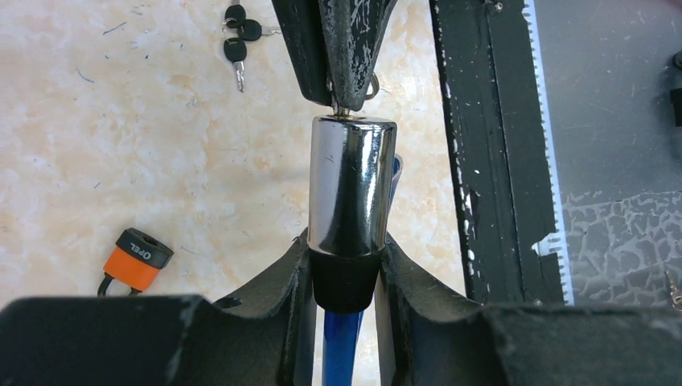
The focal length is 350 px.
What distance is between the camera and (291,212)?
35.8 cm

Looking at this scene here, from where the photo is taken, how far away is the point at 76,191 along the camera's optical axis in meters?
0.321

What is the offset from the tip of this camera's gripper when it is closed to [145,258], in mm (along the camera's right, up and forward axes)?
(-180, -39, 159)

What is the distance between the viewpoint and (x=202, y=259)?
0.340 m

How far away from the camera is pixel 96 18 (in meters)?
0.330

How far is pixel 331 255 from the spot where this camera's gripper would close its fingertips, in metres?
0.048

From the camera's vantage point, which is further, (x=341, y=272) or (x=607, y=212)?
(x=607, y=212)

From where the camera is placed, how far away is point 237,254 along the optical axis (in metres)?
0.346

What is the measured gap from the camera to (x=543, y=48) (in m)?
0.416

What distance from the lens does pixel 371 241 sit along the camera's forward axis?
0.102 metres

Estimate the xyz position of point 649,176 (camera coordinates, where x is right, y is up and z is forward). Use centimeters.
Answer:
(38.6, 2.1, 43.7)

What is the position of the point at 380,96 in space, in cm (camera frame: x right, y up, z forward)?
(3.7, 10.6, 38.1)

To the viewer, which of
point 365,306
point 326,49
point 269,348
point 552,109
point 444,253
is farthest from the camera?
point 552,109

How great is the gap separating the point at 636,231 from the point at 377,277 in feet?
1.558

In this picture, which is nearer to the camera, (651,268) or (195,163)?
(195,163)

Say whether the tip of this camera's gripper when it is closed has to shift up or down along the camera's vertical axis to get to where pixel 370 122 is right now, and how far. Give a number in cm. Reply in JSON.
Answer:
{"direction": "up", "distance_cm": 3.8}

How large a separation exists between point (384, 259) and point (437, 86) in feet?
1.085

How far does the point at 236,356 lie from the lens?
1.89 inches

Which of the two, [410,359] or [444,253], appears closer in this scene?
[410,359]

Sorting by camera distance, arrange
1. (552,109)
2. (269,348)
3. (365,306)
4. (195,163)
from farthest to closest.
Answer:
(552,109) > (195,163) > (365,306) > (269,348)

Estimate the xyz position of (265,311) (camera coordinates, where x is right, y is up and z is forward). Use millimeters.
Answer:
(-15, -22, 63)

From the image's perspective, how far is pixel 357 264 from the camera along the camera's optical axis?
102 millimetres

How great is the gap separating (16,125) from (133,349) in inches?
16.03

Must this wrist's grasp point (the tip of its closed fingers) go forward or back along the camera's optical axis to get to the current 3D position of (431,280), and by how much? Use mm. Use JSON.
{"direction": "back", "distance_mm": 58}

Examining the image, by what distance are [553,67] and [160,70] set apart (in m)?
0.443

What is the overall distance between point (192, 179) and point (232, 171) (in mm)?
39

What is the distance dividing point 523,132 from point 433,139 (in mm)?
111
